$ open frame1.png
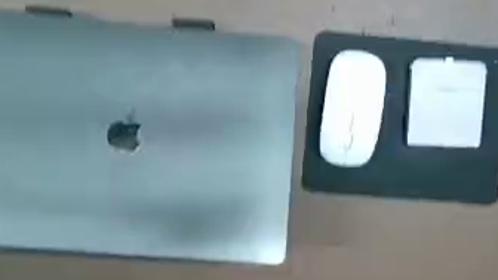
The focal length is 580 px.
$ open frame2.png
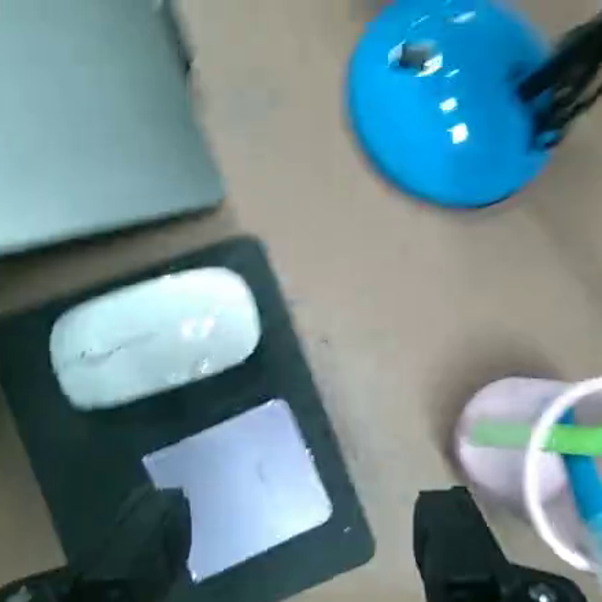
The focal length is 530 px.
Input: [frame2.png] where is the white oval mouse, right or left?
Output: Left.
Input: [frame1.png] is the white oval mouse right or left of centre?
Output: Right.
